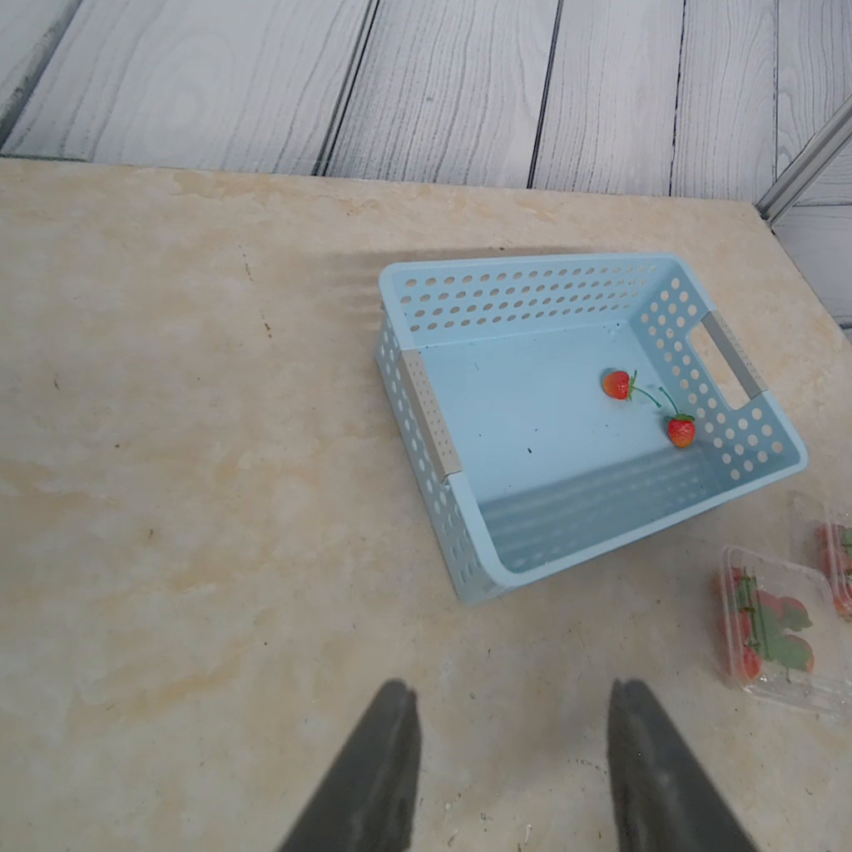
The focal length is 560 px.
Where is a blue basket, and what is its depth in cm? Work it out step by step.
Pixel: (554, 475)
Opposite edges: (529, 256), (638, 538)
Apparent size = √((638 - 529)² + (538 - 256)²) = 302 px
Actual size ≈ 21.6 cm
Depth = focal length · actual size / apparent size = 560 · 21.6 / 302 = 40.1 cm
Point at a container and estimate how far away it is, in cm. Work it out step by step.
Pixel: (775, 604)
Opposite edges: (768, 698), (805, 567)
Apparent size = √((805 - 768)² + (698 - 567)²) = 136 px
Actual size ≈ 9.8 cm
Depth = focal length · actual size / apparent size = 560 · 9.8 / 136 = 40.4 cm
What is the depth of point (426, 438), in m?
0.317
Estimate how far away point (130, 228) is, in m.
0.398
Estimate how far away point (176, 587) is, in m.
0.300
